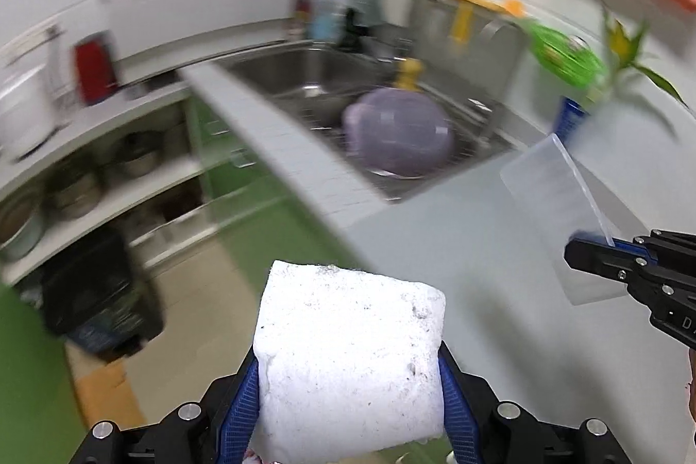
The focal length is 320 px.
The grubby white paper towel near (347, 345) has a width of 6 centimetres.
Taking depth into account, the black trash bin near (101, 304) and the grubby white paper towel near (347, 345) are 102 centimetres apart.
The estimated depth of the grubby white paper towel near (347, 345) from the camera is 10 centimetres.
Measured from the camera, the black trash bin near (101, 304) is 76 centimetres away.
